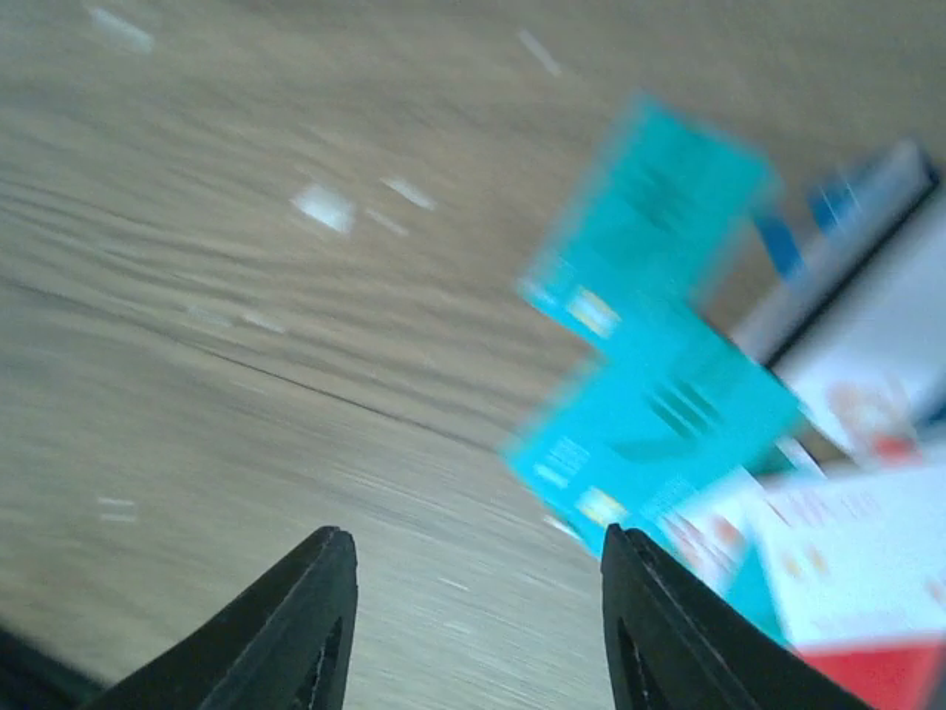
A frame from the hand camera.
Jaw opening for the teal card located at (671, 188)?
2.3 inches
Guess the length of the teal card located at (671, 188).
3.5 inches
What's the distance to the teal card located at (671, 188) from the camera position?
8.4 inches
